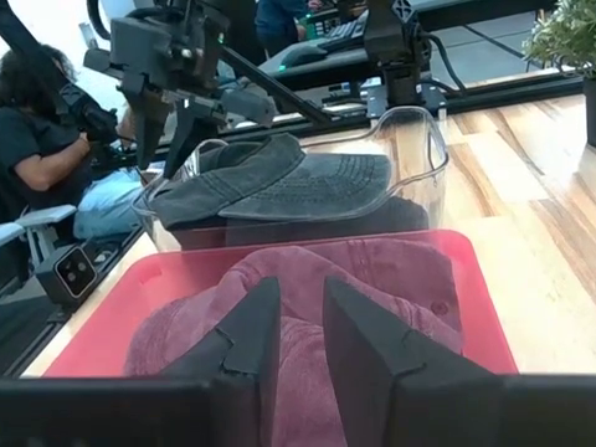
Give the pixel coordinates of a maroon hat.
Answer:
(307, 311)

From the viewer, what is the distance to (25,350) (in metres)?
0.359

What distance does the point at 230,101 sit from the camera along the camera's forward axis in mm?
340

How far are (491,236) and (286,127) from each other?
1.595ft

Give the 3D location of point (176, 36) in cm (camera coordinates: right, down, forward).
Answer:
(-10.1, -15.6, 32.7)

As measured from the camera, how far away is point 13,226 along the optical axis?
0.830m

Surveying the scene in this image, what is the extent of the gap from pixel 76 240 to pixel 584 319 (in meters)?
1.690

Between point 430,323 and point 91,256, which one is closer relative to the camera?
point 430,323

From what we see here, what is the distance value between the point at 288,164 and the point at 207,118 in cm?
9.0

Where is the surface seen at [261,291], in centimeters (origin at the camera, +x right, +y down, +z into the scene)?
(-0.9, 1.6, 9.3)

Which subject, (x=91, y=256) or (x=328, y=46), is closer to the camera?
(x=91, y=256)

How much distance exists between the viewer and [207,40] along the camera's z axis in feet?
1.145

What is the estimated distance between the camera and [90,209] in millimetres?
1493

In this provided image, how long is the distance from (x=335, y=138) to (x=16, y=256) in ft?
5.513

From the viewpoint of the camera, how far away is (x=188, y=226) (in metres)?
0.318

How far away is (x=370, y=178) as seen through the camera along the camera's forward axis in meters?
0.326

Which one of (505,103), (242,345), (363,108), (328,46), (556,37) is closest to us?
(242,345)

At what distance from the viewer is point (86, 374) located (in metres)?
0.255
